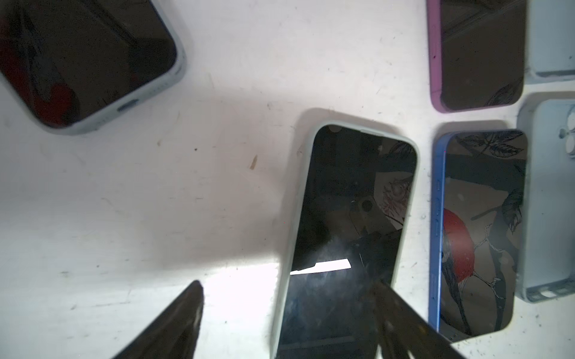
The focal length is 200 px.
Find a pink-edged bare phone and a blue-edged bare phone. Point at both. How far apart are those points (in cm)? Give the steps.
Pink-edged bare phone: at (476, 29), depth ≈ 13.2 cm
Blue-edged bare phone: at (478, 180), depth ≈ 14.1 cm
Gap in the image plane ≈ 9.3 cm
Depth gap = 14.1 − 13.2 = 0.9 cm
Total distance = √(gap in the image plane² + depth gap²) = √(9.3² + 0.9²) = 9.3 cm
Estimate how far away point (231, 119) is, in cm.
11.4
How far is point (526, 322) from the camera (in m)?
0.175
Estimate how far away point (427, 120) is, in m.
0.139
